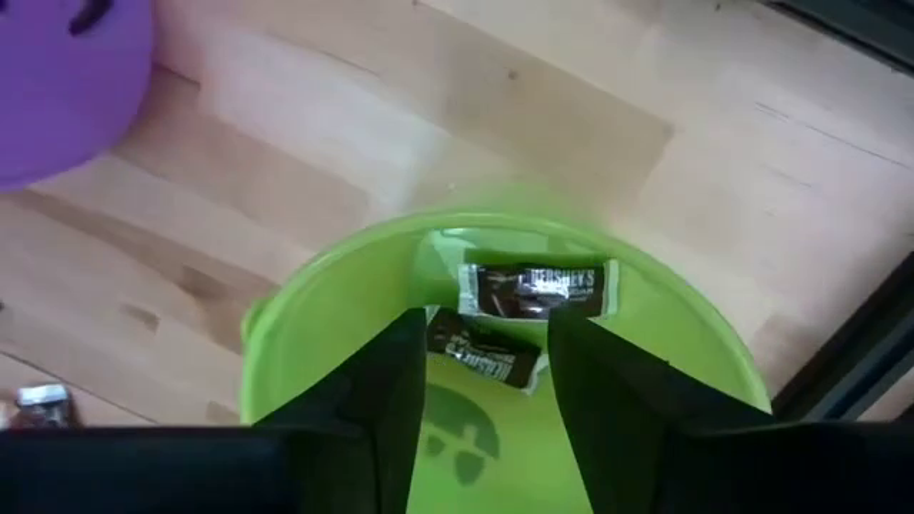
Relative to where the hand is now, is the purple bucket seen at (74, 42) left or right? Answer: Left for the purple bucket seen at (74, 42).
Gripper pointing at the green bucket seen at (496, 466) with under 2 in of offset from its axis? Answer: no
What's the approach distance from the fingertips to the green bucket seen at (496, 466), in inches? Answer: Still 2.6 in.
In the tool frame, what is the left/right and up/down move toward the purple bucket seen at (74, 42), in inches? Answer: Go 5.6 in to the left and 2.7 in up.
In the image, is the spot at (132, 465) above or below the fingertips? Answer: In the image, the spot at (132, 465) is below the fingertips.
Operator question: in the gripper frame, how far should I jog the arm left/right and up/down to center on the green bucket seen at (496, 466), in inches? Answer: To line the gripper up with the green bucket seen at (496, 466) in its own frame, it should move 0.3 in to the right and 4.2 in down.
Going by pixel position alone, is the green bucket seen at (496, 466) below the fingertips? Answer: Yes.
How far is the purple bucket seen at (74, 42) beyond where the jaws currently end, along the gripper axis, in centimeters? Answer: Looks like 8.1 cm.
